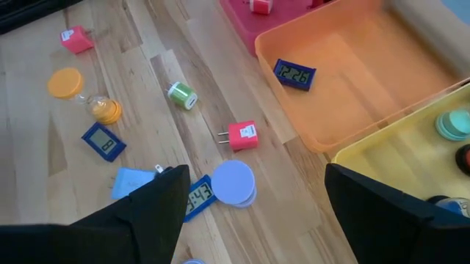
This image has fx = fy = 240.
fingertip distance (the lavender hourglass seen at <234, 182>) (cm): 13.2
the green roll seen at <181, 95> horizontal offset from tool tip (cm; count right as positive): -9.9
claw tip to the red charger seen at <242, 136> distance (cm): 21.4
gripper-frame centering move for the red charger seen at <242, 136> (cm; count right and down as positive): (-0.6, 6.3)
